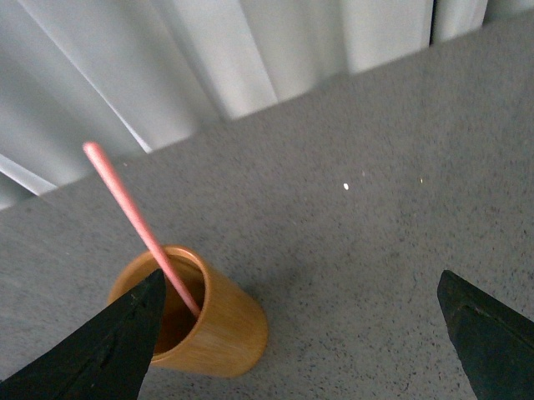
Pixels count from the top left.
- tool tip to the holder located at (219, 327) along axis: 3.1 inches
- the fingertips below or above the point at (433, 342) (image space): Above
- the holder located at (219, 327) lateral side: Left
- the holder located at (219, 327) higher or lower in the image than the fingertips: Lower
